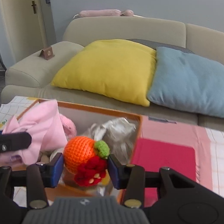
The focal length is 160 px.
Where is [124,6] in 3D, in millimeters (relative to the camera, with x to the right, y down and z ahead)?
(138, -880, 1152)

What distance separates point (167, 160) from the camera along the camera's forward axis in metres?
0.263

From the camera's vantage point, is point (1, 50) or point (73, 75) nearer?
point (73, 75)

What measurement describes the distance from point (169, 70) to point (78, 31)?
3.060ft

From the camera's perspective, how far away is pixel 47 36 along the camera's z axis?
2.585 meters

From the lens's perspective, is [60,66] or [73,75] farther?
[60,66]

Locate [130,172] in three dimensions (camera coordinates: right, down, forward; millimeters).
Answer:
(13, 38, 99)

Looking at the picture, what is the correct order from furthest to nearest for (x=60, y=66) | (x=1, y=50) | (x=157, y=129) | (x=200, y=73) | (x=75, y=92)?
(x=1, y=50), (x=60, y=66), (x=75, y=92), (x=200, y=73), (x=157, y=129)

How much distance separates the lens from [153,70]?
25.46 inches

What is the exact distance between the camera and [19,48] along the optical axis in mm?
2117

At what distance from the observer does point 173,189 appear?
67 millimetres

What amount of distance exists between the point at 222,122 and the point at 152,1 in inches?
41.66

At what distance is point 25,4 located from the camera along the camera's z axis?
198.6 centimetres

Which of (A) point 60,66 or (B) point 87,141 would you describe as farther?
(A) point 60,66

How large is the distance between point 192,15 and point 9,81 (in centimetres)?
140.4

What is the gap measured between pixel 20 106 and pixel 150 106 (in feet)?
1.650

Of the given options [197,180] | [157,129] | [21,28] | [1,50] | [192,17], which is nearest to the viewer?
[197,180]

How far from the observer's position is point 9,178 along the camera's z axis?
6.9 centimetres

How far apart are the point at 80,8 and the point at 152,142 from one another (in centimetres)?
143.9

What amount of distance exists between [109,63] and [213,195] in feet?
2.044

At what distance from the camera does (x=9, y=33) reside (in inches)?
72.69

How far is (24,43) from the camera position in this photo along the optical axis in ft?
7.255

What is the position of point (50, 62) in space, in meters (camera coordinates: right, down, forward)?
(-0.357, -0.302, 0.886)
